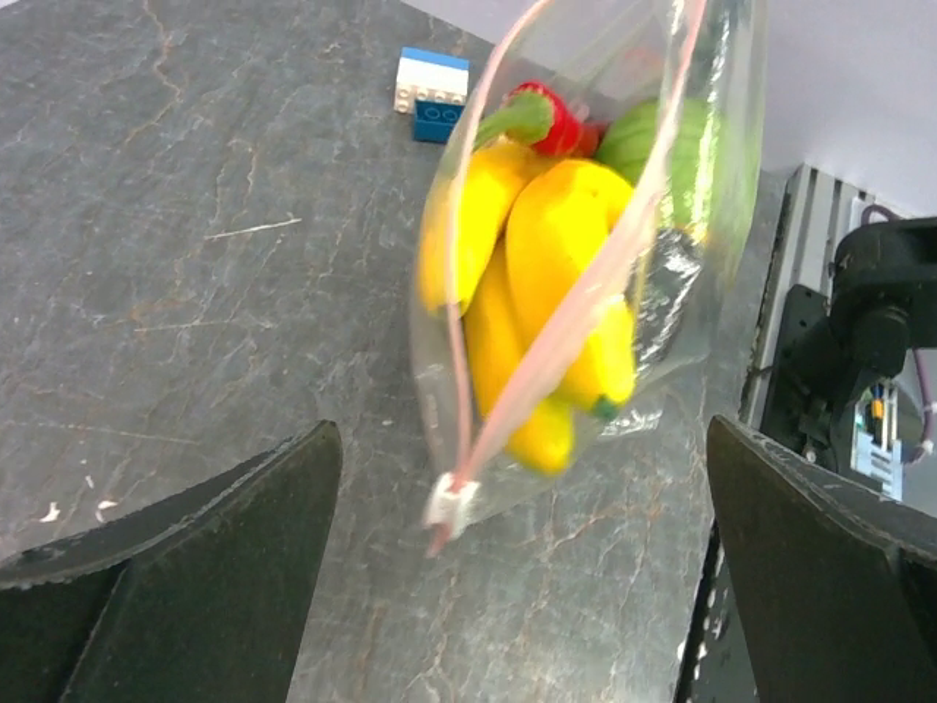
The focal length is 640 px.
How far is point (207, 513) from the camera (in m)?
0.090
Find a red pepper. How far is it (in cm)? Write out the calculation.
Location: (535, 117)
Endpoints: (537, 151), (543, 86)
Size in pixels = √((543 − 537)² + (151 − 86)²) = 65 px
Actual size ≈ 2.3 cm
Distance = focal length × actual size / size in pixels = 640 × 2.3 / 65 = 22.6 cm
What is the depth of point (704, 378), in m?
0.497
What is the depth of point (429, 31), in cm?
67.7
